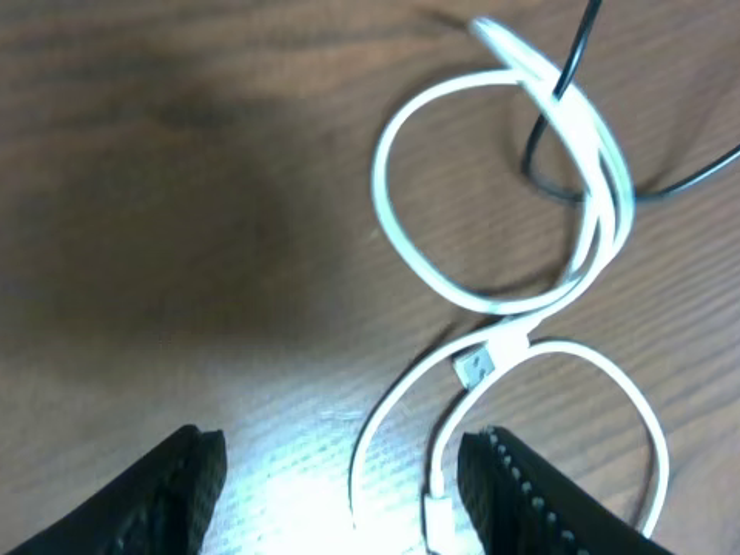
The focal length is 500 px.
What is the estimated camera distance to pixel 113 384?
0.487 feet

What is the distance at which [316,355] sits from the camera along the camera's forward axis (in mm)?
164

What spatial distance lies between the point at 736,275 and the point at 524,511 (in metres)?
0.183

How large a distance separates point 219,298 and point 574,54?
15.5cm

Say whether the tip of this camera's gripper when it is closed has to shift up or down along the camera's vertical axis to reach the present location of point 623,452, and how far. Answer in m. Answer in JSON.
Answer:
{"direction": "down", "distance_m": 0.031}

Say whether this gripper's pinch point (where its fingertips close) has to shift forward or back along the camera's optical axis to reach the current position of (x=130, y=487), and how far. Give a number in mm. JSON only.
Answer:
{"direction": "back", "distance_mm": 27}

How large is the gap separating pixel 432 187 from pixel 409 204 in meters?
0.011

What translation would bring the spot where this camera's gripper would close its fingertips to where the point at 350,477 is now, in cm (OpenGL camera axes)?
(-0.1, -3.2, -7.0)

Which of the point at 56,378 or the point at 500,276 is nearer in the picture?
the point at 56,378

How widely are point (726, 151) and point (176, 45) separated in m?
0.214

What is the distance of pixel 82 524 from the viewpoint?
58 millimetres

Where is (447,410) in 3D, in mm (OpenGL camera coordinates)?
(27, -46, -174)

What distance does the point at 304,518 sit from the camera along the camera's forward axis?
0.160 metres

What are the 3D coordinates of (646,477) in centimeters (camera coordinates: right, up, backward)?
(10.3, -7.5, -19.2)

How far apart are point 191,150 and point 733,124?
0.695 ft

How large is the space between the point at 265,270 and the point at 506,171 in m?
0.093

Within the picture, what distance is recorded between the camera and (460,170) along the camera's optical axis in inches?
7.06

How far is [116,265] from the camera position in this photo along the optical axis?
0.150 meters

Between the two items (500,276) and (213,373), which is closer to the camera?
(213,373)

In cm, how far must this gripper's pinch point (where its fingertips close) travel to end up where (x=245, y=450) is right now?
7.4

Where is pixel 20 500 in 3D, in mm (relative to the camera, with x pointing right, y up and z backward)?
(-103, -66, -141)

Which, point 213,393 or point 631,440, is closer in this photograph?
point 213,393

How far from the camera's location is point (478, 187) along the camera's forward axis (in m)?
0.181

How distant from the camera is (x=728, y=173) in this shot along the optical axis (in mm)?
208

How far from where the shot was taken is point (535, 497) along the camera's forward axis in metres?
0.071
